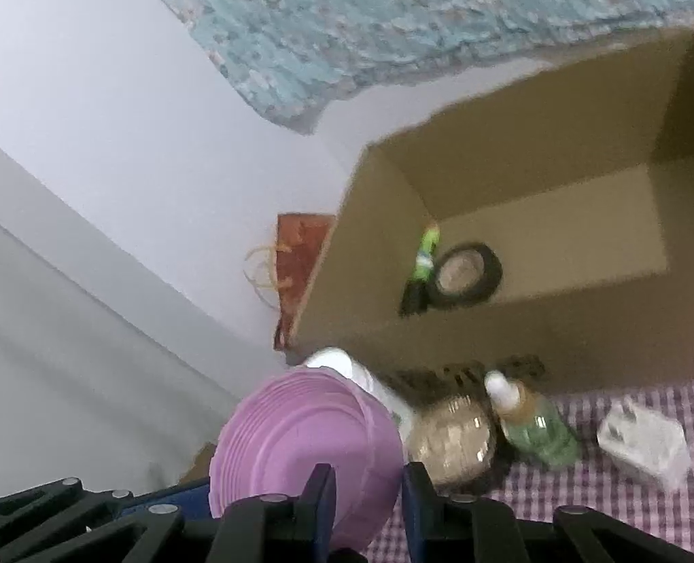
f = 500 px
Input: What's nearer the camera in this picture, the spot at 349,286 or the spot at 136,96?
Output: The spot at 349,286.
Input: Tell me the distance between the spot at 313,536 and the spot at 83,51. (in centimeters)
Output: 105.3 centimetres.
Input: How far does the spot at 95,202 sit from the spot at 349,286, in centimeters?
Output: 64.4 centimetres.
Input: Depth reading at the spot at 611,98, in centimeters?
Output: 33.9 centimetres.
